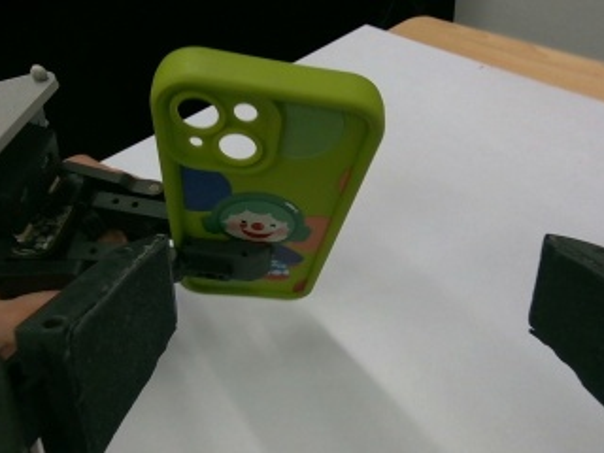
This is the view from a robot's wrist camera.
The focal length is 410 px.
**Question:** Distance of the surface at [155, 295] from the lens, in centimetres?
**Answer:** I'd say 8.5 centimetres.

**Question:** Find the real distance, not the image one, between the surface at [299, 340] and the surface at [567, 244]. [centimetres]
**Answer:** Roughly 20.1 centimetres.

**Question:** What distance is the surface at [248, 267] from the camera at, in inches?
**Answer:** I'd say 7.8 inches.

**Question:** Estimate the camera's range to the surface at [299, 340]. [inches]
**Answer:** Close to 10.4 inches.

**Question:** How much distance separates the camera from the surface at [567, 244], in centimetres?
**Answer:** About 8.5 centimetres from the camera.

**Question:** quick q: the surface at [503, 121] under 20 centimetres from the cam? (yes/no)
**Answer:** No.

